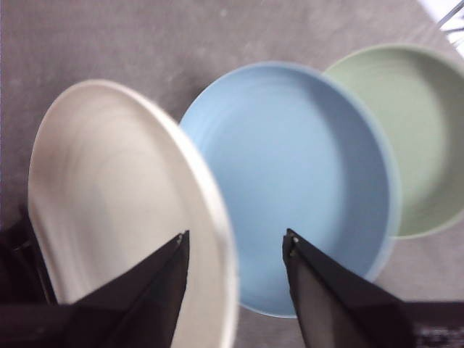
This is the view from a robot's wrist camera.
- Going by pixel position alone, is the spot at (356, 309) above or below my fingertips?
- below
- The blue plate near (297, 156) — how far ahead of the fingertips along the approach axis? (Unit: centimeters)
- ~15.6 centimetres
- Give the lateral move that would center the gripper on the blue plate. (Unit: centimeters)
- 4.9 centimetres right
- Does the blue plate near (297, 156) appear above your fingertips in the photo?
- yes
